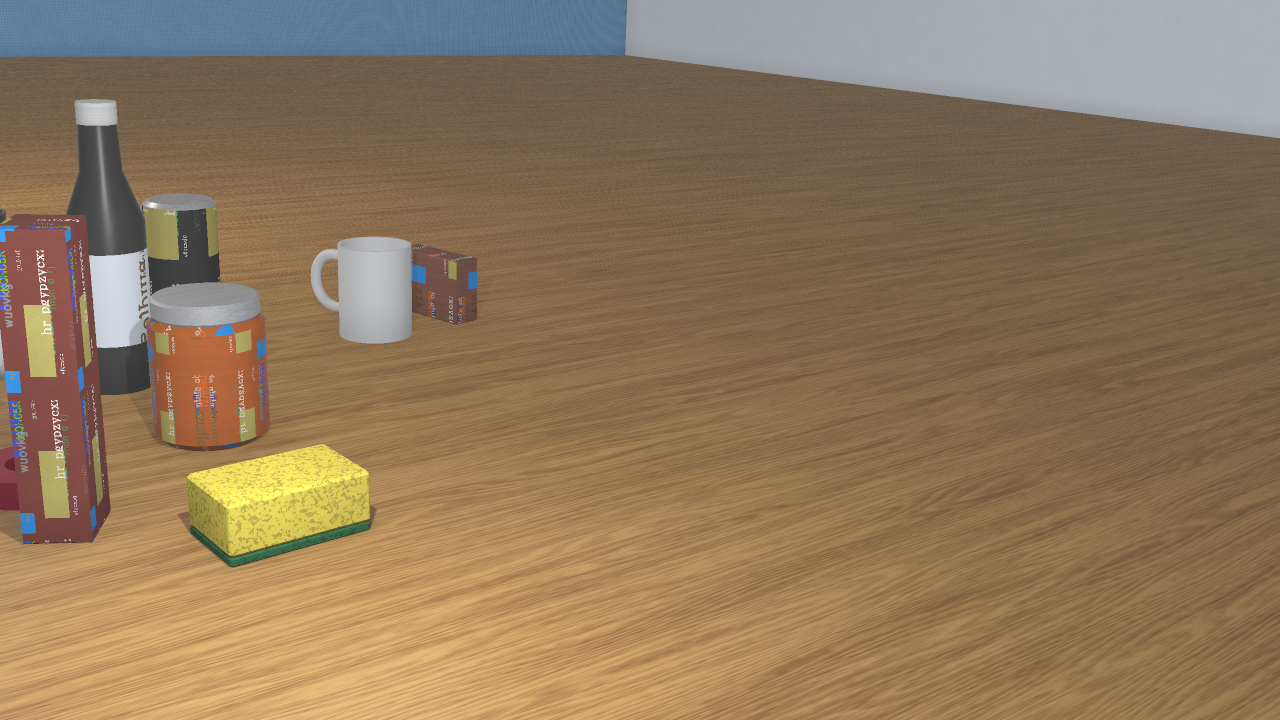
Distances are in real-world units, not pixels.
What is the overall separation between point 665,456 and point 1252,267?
1136 mm

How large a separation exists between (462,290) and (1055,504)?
62.3 centimetres

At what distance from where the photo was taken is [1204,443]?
1028 mm

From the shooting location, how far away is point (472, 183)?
6.865 ft

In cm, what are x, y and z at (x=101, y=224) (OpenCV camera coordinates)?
(-41.8, -10.5, 98.3)

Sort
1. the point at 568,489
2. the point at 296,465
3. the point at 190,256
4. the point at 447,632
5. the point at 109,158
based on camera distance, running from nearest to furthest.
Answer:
1. the point at 447,632
2. the point at 296,465
3. the point at 568,489
4. the point at 109,158
5. the point at 190,256

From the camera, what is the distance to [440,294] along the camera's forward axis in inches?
50.08

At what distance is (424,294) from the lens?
4.224 ft

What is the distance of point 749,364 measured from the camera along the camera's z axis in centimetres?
118.2

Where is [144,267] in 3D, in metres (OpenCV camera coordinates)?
(-0.399, -0.075, 1.019)

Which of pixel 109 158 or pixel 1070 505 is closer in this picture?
pixel 1070 505

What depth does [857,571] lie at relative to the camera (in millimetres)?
776

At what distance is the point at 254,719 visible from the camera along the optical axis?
0.597 metres

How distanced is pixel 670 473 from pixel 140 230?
0.469 m

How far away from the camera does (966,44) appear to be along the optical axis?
4.112 metres

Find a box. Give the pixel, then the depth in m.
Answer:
(444,284), 1.265 m

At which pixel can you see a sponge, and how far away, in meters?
(278, 504), 0.753 meters

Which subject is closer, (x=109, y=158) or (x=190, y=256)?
(x=109, y=158)

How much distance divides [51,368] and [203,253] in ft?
1.554
